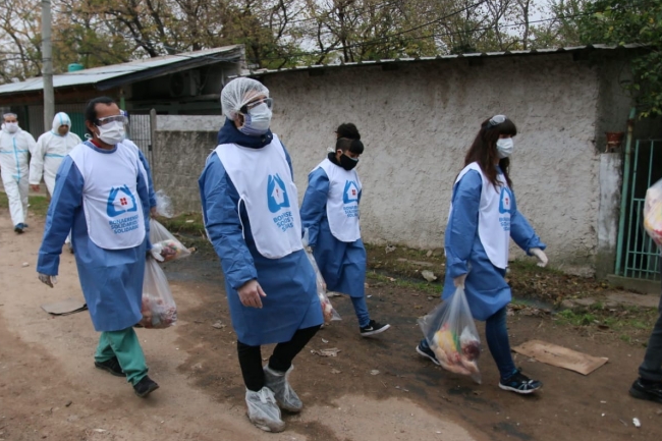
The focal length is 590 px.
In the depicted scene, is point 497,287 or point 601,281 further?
point 601,281

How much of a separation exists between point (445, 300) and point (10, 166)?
7752mm

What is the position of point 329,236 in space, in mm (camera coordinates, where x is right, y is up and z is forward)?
(-13, -133, 4812)

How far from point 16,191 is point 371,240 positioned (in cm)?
550

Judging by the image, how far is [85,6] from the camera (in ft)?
62.5

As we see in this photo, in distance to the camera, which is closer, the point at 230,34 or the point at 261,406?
the point at 261,406

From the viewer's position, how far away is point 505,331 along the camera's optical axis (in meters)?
3.81

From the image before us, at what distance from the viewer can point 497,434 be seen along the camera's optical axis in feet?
11.1

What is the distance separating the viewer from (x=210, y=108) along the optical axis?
13.2 m

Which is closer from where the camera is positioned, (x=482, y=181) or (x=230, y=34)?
(x=482, y=181)

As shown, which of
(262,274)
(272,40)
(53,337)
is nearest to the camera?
(262,274)

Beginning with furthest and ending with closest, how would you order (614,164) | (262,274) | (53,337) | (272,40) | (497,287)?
1. (272,40)
2. (614,164)
3. (53,337)
4. (497,287)
5. (262,274)

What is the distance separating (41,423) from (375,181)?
5.61m

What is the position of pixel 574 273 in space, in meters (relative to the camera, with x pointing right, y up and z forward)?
(2.69, -0.58, 6.55)

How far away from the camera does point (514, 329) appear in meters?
5.22

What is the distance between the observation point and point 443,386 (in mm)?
4011

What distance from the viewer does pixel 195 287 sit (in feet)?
21.0

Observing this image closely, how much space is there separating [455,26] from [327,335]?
11226 millimetres

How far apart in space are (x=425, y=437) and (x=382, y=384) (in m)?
0.73

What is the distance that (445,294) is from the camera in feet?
12.9

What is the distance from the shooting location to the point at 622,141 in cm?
628

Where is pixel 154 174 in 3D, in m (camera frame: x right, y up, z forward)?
(-3.16, 0.82, 10.53)

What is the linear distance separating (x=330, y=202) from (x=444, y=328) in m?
1.46
